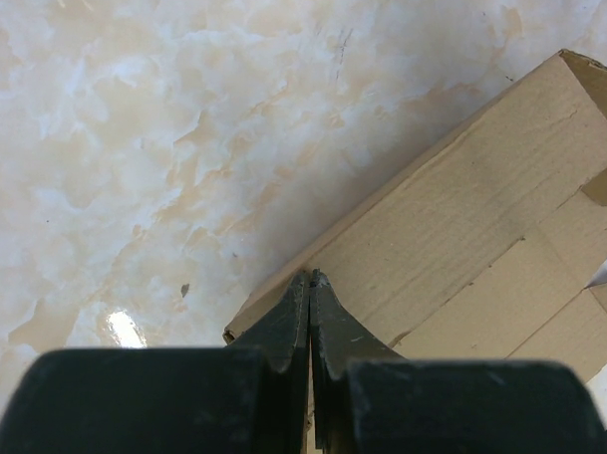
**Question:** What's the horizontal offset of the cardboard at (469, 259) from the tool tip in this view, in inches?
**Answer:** right: 2.5 inches

